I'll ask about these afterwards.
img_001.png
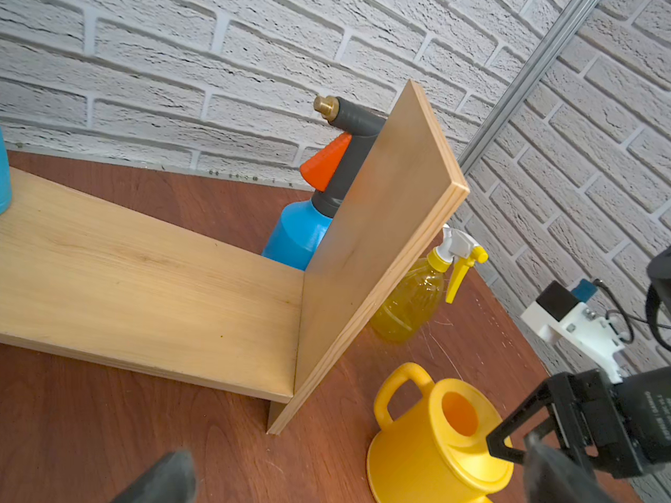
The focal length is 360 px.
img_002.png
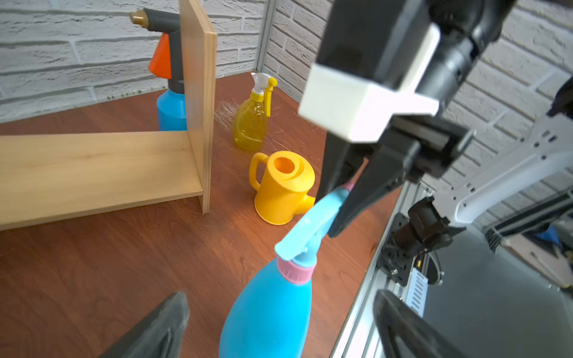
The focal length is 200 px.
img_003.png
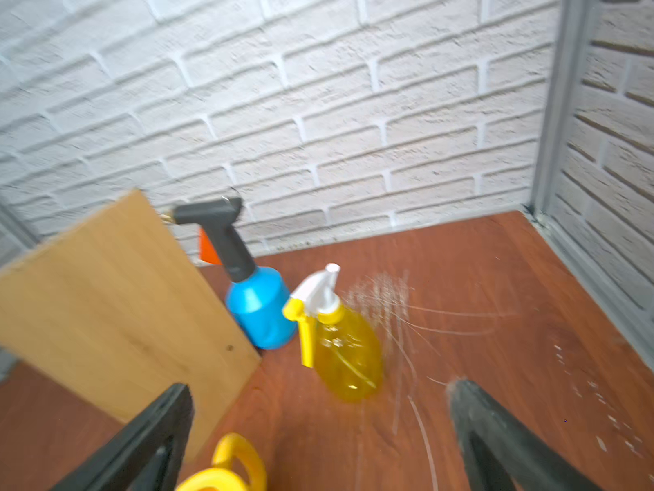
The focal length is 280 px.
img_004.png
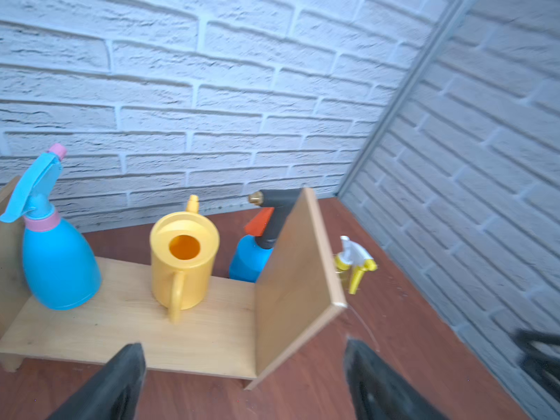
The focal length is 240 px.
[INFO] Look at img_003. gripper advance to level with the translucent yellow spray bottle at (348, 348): 170 mm
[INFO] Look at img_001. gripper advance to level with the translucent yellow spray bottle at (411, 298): 337 mm
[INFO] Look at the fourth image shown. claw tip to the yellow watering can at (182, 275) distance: 223 mm
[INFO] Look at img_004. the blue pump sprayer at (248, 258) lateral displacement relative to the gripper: 5 mm to the right
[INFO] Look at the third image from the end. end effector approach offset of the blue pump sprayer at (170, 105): 359 mm
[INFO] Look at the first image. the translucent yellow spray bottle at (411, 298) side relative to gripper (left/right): right
